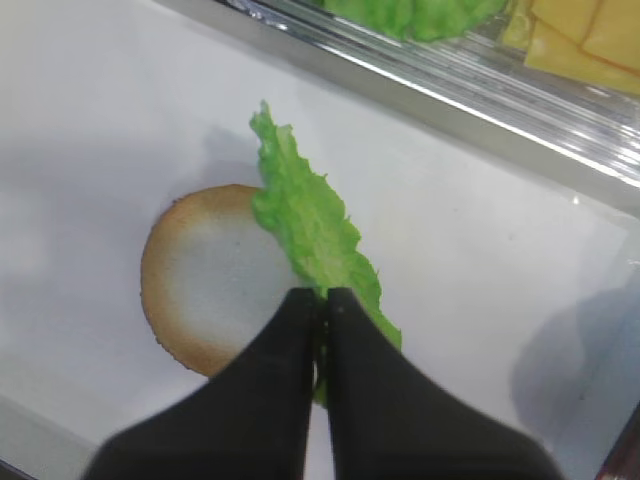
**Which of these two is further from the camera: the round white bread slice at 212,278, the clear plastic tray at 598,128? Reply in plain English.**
That would be the round white bread slice.

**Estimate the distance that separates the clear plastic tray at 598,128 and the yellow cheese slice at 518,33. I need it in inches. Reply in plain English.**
I get 2 inches.

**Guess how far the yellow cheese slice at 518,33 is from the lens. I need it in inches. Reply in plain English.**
Estimated at 8 inches.

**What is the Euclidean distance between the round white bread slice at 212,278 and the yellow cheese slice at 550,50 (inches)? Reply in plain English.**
Best guess: 7 inches.

